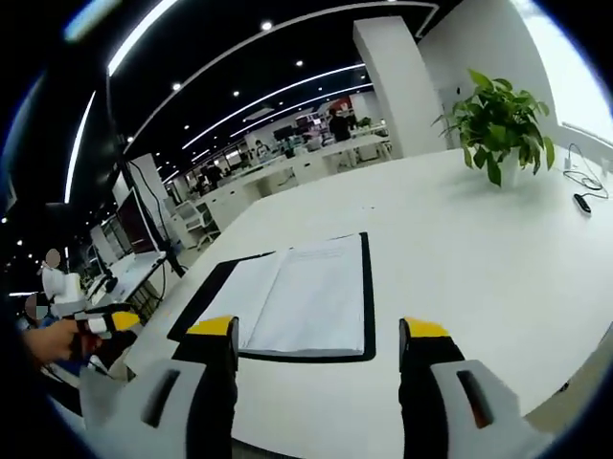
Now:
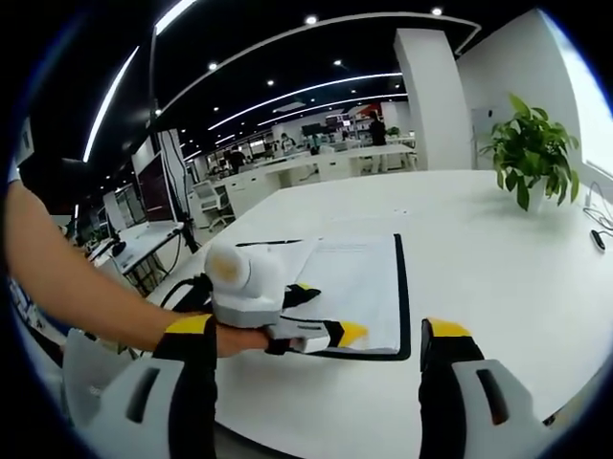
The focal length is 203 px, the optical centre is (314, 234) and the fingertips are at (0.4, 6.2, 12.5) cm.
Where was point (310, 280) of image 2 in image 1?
[284, 290]
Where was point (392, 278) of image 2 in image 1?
[357, 277]
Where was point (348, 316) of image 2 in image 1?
[318, 321]
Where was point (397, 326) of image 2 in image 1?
[361, 325]
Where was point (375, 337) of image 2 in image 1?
[341, 338]
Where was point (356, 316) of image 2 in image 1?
[326, 319]
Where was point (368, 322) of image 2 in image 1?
[336, 325]
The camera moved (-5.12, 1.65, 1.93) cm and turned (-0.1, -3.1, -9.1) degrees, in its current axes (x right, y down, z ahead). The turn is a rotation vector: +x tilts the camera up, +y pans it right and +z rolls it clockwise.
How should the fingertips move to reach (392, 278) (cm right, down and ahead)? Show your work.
Match in image 1: (357, 277)
Lens distortion: too large to triangulate
Depth: about 31.7 cm
Right of the camera: about 13.0 cm
Down from the camera: about 7.4 cm
From the fingertips = (right, down, depth) - fingertips = (13.0, 7.4, 31.7) - (0.4, 6.2, 12.5) = (12.6, 1.2, 19.2) cm
Between the fingers? no
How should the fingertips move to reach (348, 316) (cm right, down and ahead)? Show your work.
Match in image 1: (318, 321)
Lens distortion: too large to triangulate
Depth: about 26.6 cm
Right of the camera: about 4.7 cm
Down from the camera: about 11.6 cm
From the fingertips = (right, down, depth) - fingertips = (4.7, 11.6, 26.6) - (0.4, 6.2, 12.5) = (4.3, 5.4, 14.1) cm
Between the fingers? no
